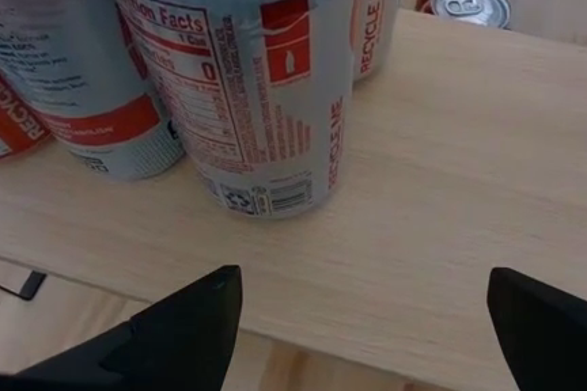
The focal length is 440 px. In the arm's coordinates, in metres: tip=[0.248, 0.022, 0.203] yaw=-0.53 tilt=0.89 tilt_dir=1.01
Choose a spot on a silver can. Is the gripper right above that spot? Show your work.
Silver can: at (265, 87)
Where the gripper would land: (350, 353)
Gap right in the picture ≈ -0.027 m
Gap up in the picture ≈ 0.046 m
Picture right, in the arm's axes = (cos(yaw), sin(yaw)) = (cos(-0.53), sin(-0.53)) = (0.863, -0.506)
Picture up, in the arm's axes = (-sin(yaw), cos(yaw)) = (0.506, 0.863)
Move = gap right × picture right + gap up × picture up = -0.027 × (0.863, -0.506) + 0.046 × (0.506, 0.863) = (0.000, 0.053) m
Goal = tip + move = (0.248, 0.022) + (0.000, 0.053) = (0.248, 0.075) m
Distance to move = √(0.000² + 0.053²) = 0.053 m
Lined up (within 0.02 m)? 0.053 ≥ 0.02, so no
